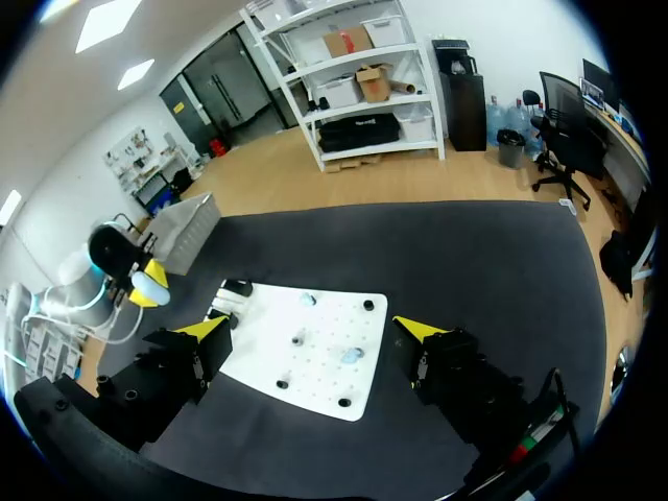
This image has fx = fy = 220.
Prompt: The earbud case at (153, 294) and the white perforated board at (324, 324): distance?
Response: 8.5 in.

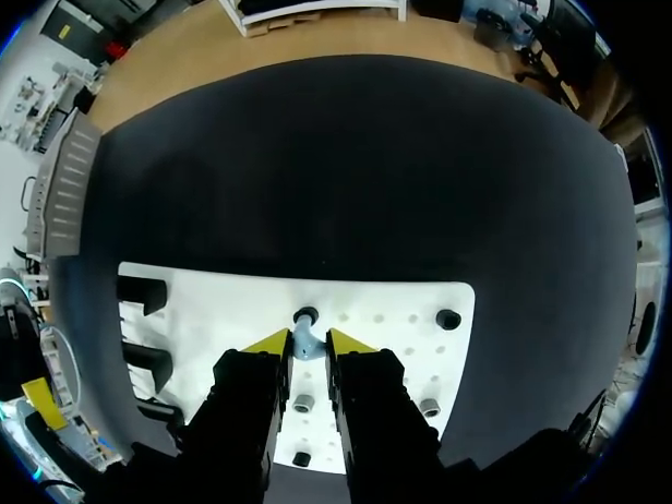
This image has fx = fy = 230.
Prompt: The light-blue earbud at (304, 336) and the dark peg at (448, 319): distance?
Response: 3.0 in.

